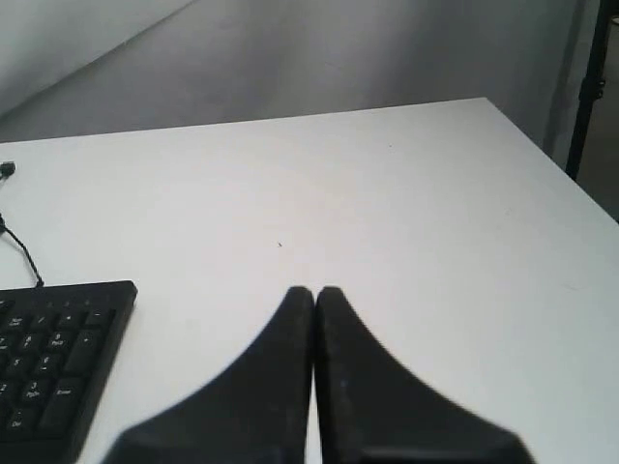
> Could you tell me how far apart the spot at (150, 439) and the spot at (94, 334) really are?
Approximately 312 mm
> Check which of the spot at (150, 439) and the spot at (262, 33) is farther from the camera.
The spot at (262, 33)
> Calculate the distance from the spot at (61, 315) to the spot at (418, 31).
Approximately 741 mm
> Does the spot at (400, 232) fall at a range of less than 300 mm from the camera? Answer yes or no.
No
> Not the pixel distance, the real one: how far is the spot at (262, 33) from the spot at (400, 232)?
Approximately 534 mm
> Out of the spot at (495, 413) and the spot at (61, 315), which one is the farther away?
The spot at (61, 315)
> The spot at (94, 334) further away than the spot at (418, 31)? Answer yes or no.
No
